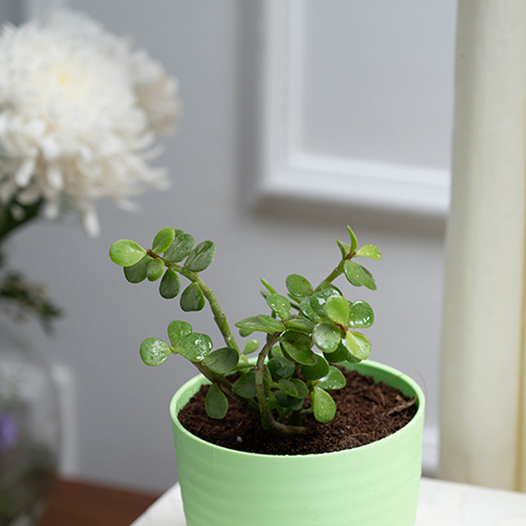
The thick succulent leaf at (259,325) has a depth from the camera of 21.0 inches.
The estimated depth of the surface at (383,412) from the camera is 22.9 inches.
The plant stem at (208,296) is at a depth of 21.3 inches.
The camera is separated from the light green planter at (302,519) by 21.2 inches.
